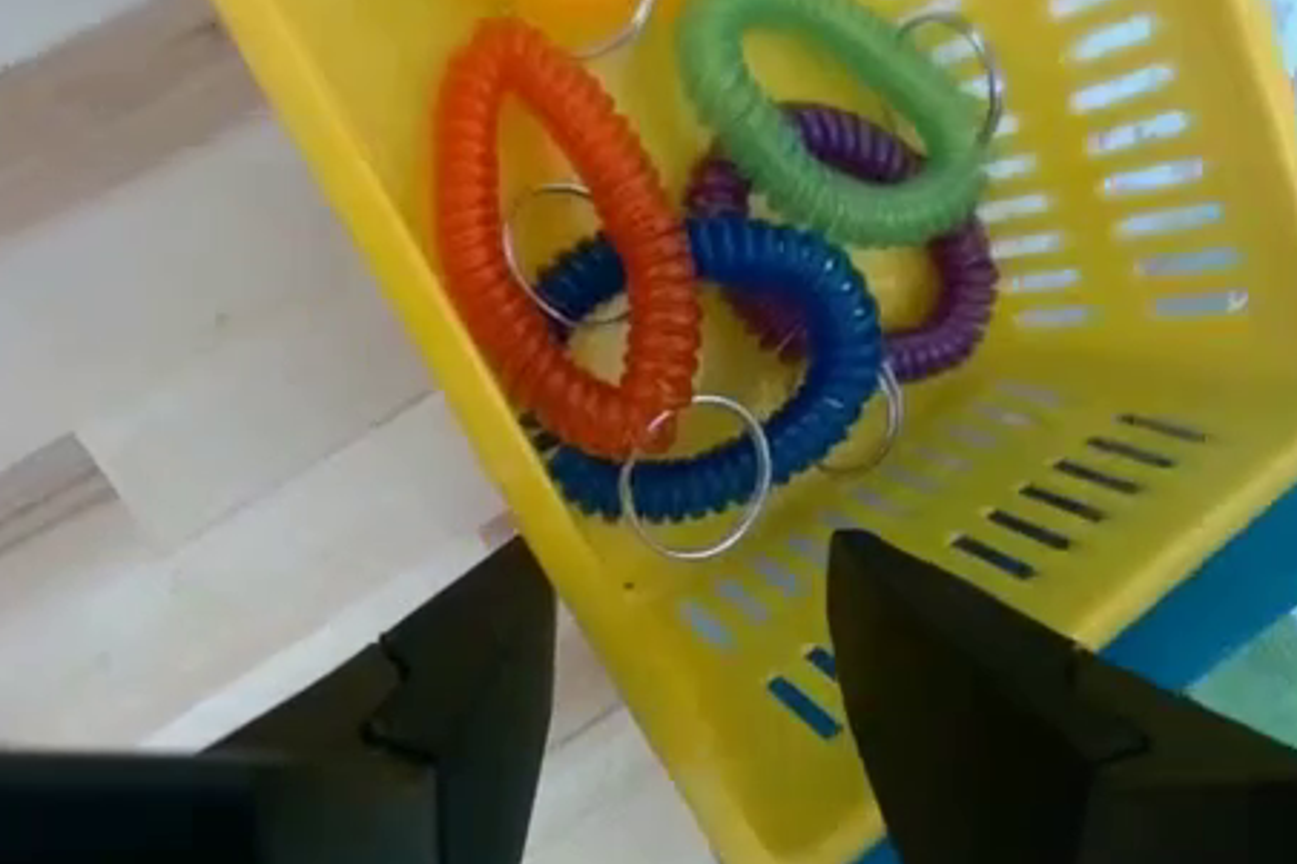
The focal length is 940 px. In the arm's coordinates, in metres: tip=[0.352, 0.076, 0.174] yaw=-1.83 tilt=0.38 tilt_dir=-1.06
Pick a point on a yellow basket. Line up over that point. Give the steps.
Yellow basket: pixel (1163, 388)
Spot straight below the gripper: (605, 502)
Gap right in the picture ≈ 0.090 m
Gap up in the picture ≈ 0.018 m
Picture right, in the arm's axes = (cos(yaw), sin(yaw)) = (cos(-1.83), sin(-1.83)) = (-0.256, -0.967)
Picture up, in the arm's axes = (-sin(yaw), cos(yaw)) = (0.967, -0.256)
Move = gap right × picture right + gap up × picture up = 0.090 × (-0.256, -0.967) + 0.018 × (0.967, -0.256) = (-0.006, -0.092) m
New position = tip + move = (0.352, 0.076) + (-0.006, -0.092) = (0.346, -0.016) m
Distance to move = √((-0.006)² + (-0.092)²) = 0.092 m
Lined up before moving (within 0.02 m)? 0.092 ≥ 0.02, so no
